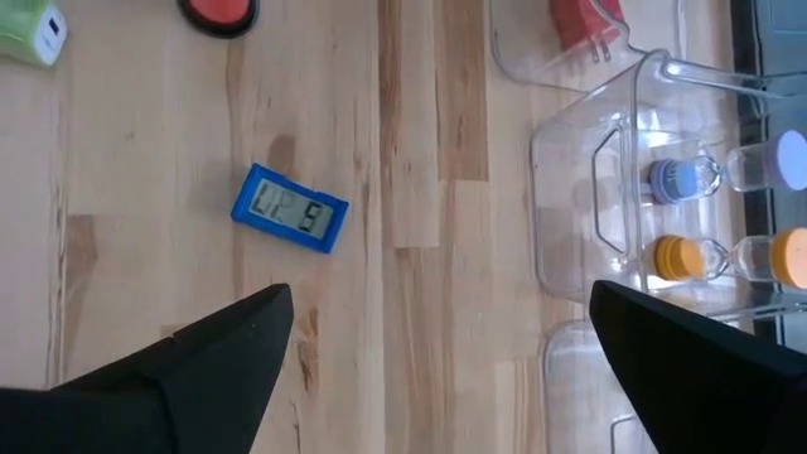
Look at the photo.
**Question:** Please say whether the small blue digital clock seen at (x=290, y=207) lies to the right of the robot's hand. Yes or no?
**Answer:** no

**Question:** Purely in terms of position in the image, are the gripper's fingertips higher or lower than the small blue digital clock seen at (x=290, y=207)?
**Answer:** lower

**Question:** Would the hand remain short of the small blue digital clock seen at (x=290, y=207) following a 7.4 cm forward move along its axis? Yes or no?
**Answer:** yes

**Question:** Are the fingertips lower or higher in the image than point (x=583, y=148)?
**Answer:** lower

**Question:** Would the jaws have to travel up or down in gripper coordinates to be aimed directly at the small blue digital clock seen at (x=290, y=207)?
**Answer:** down

